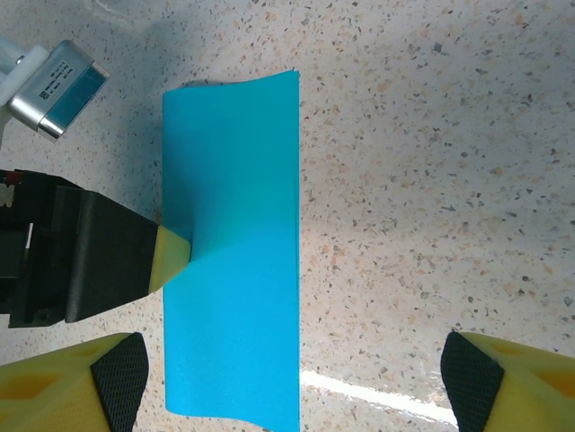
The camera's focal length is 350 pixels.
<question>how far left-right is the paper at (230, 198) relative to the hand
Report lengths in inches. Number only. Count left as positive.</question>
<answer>1.5</answer>
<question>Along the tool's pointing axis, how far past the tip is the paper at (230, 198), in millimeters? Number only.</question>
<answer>126</answer>
